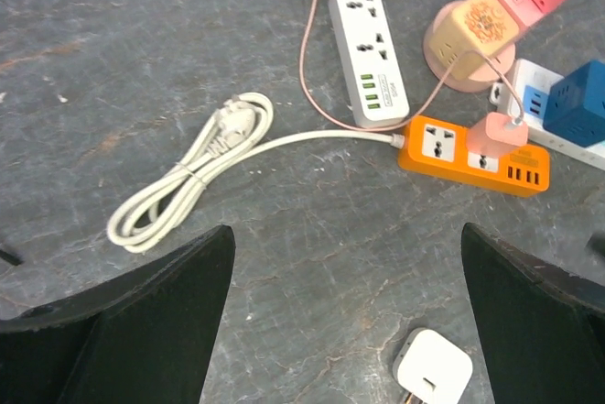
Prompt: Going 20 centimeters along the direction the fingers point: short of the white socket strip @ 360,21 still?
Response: Yes.

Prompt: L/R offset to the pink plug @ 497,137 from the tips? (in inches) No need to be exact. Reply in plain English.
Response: The side-to-side move that centers the gripper on the pink plug @ 497,137 is 5 inches to the right.

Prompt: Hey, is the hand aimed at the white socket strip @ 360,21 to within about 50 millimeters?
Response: No.

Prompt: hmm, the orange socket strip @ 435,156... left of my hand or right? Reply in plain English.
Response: To center on the orange socket strip @ 435,156, the arm must translate right.

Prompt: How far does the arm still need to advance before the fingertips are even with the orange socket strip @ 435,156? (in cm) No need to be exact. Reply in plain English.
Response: The forward offset of the orange socket strip @ 435,156 from the gripper's fingertips along the approach axis is 19 centimeters.

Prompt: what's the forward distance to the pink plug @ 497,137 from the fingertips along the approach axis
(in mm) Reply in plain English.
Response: The fingertips would draw even with the pink plug @ 497,137 after a forward move of 182 millimeters.

